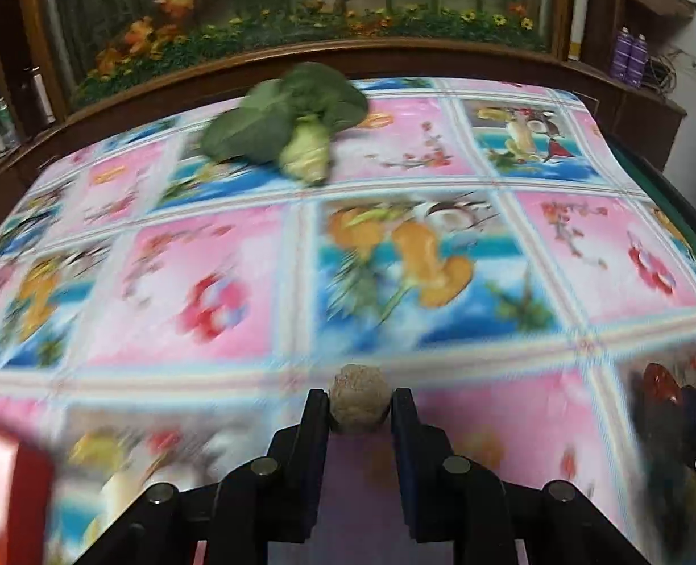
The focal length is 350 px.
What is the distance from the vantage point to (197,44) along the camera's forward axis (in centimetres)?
84.3

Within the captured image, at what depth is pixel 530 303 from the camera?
0.163 metres

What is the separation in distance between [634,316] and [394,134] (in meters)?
0.239

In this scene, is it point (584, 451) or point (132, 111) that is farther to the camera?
point (132, 111)

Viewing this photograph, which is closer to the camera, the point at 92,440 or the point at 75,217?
the point at 92,440

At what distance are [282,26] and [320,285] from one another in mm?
1055

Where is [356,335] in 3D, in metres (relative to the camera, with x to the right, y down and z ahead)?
(0.004, 0.024, 0.158)

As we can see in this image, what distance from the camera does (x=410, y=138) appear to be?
0.290 meters

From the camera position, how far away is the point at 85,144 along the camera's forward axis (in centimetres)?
92.1

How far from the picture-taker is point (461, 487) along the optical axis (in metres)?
0.062

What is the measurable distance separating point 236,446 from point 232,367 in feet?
0.124

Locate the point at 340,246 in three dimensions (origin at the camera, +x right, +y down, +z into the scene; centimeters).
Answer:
(-0.4, -2.0, 20.0)

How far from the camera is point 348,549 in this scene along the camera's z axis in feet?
0.312

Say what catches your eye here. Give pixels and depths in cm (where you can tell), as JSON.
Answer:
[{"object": "tablecloth", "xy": [227, 287], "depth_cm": 18.4}, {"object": "tray", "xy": [30, 486]}]

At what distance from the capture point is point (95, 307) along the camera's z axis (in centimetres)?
18.4

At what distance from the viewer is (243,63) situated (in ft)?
2.757

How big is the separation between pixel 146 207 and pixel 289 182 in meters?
0.126

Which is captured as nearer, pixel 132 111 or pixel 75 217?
pixel 75 217
